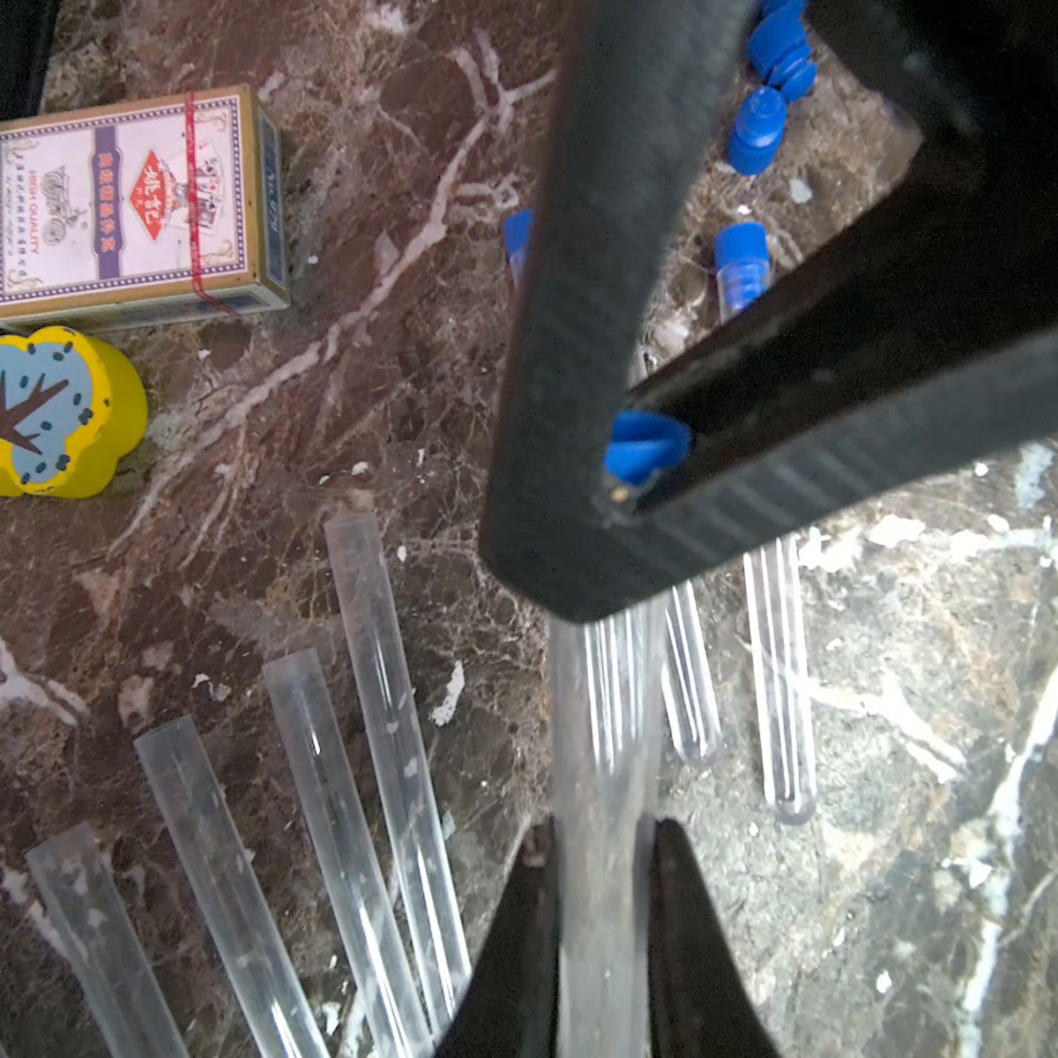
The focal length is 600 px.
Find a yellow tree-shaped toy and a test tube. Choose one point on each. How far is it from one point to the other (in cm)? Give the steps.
Yellow tree-shaped toy: pixel (50, 428), depth ~ 18.2 cm
Test tube: pixel (174, 755), depth ~ 18.3 cm
Gap across the image ~ 10.2 cm
Depth gap = 18.3 - 18.2 = 0.1 cm
Total distance = sqrt(gap across the image**2 + depth gap**2) = sqrt(10.2**2 + 0.1**2) = 10.2 cm
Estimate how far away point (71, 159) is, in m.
0.183
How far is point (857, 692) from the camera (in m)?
0.175
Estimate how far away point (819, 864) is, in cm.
17.3
